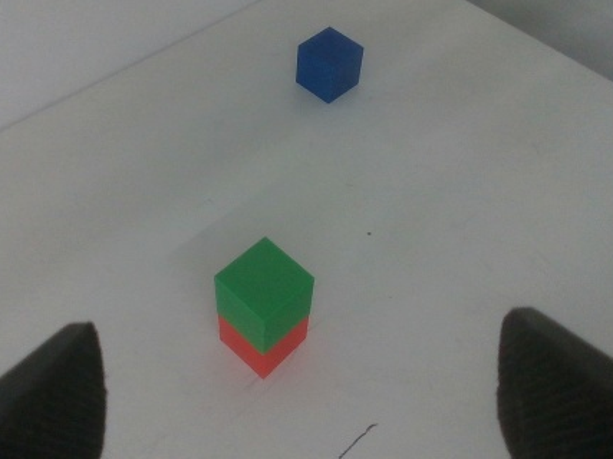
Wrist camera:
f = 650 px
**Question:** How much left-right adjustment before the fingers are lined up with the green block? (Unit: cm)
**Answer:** left by 1.8cm

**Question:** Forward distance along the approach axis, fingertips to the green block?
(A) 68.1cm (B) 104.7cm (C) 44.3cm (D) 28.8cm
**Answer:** (D) 28.8cm

